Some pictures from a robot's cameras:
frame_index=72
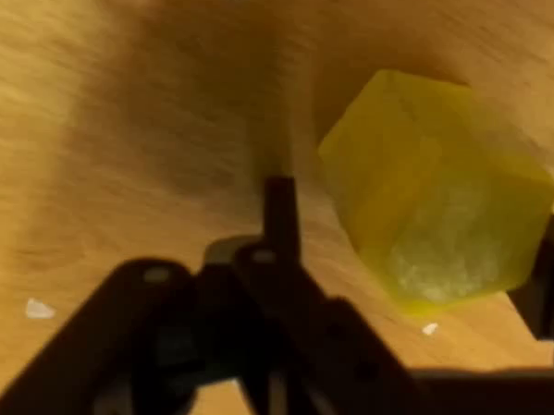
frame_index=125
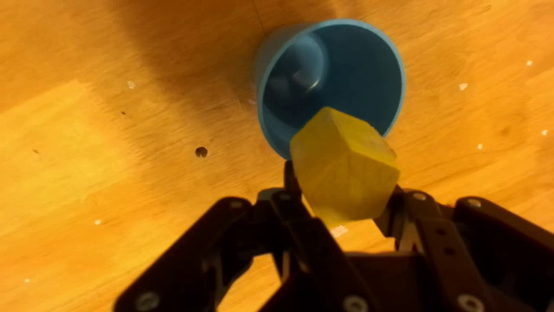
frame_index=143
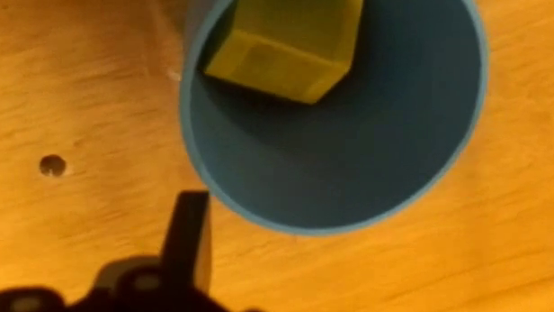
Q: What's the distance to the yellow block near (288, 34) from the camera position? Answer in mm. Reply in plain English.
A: That's 190 millimetres.
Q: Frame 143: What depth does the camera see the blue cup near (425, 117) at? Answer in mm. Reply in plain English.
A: 186 millimetres.
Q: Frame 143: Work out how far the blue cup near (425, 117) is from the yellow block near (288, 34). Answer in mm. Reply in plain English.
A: Estimated: 46 millimetres.
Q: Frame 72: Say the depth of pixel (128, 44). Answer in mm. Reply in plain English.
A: Depth: 144 millimetres.
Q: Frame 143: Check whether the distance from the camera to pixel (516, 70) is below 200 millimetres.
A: no
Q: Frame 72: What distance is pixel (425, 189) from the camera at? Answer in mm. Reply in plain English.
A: Estimated at 116 millimetres.
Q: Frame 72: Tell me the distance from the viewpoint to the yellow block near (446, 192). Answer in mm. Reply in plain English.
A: Depth: 115 millimetres.
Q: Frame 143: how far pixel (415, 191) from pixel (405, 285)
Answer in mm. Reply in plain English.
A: My estimate is 140 millimetres.
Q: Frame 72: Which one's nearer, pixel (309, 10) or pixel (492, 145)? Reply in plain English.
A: Pixel (492, 145) is closest.
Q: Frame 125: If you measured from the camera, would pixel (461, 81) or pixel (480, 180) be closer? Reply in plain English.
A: pixel (461, 81)
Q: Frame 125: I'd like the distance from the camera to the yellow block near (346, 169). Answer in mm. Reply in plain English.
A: The camera is 122 millimetres from the yellow block near (346, 169).
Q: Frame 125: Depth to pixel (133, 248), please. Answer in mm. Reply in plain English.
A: 276 millimetres, roughly.
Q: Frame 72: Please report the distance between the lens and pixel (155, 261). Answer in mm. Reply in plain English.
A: I'd estimate 119 millimetres.
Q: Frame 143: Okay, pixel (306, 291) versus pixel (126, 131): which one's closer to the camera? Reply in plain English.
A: The closer one is pixel (126, 131).
